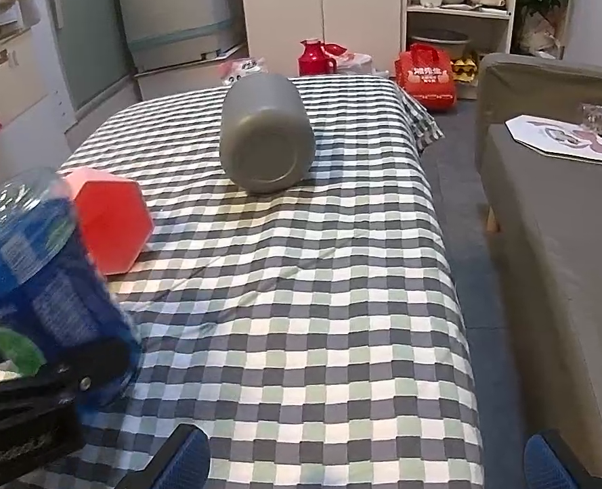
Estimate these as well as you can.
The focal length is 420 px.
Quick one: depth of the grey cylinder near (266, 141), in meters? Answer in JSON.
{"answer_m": 0.284}
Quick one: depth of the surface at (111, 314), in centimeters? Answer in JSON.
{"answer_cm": 18.3}
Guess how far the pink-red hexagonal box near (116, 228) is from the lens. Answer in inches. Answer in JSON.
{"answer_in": 10.1}
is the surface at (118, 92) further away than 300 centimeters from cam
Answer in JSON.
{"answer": false}
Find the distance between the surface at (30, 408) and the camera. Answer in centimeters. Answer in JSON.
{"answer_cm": 11.3}
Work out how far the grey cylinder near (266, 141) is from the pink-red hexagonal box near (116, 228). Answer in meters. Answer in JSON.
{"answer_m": 0.116}
